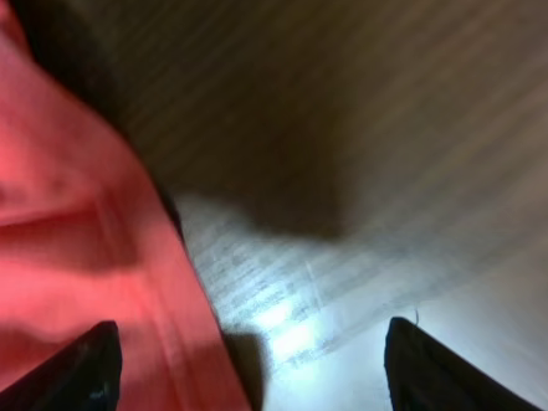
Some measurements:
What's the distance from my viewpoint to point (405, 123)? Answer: I'd estimate 110 millimeters.
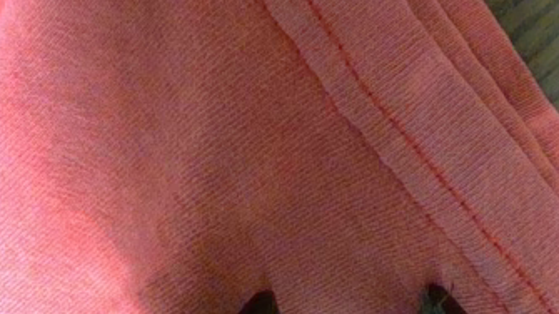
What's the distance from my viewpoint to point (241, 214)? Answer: I'd estimate 95 millimeters.
